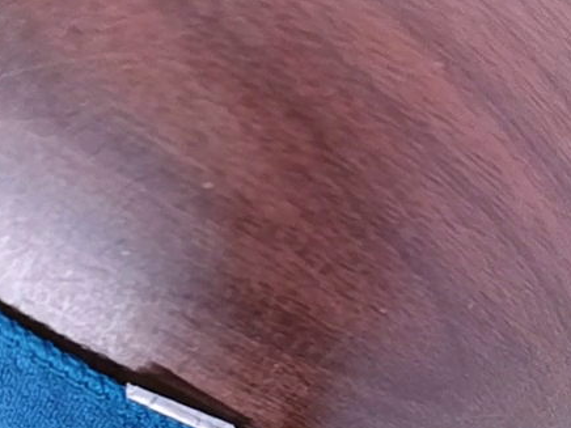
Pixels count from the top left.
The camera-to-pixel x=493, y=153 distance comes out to 0.069 meters.
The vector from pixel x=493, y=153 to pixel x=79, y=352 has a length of 0.085 meters.
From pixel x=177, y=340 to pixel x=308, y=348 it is 0.024 meters.
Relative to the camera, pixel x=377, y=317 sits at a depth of 0.078 meters.
